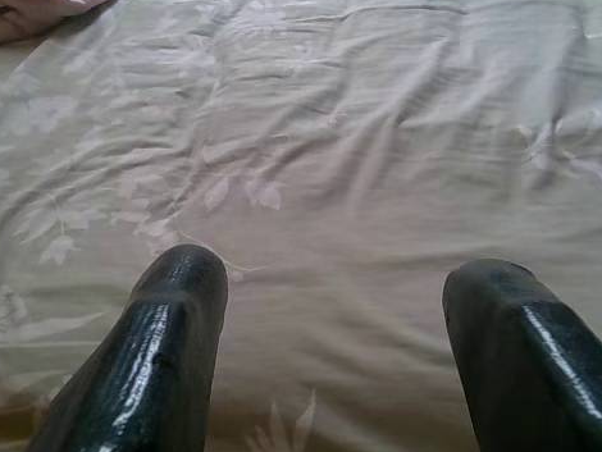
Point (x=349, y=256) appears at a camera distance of 15.4 inches.
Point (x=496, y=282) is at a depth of 3.4 inches.
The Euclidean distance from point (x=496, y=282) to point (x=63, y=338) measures 13.7 inches.
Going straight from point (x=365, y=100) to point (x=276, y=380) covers 11.9 inches.
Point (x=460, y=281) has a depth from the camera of 3.8 inches.
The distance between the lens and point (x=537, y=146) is 18.0 inches.
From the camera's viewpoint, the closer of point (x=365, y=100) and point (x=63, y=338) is point (x=63, y=338).
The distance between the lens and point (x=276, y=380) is 13.2 inches.
